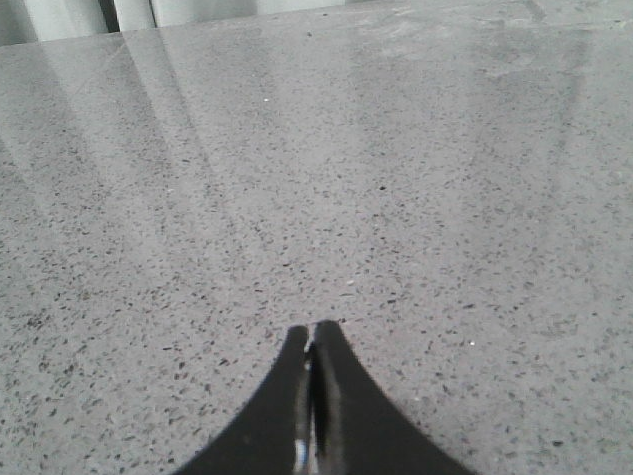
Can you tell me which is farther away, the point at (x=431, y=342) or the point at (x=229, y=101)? the point at (x=229, y=101)
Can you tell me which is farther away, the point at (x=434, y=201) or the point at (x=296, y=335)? the point at (x=434, y=201)
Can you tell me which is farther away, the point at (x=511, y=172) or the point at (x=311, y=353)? the point at (x=511, y=172)
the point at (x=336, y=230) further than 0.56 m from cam no
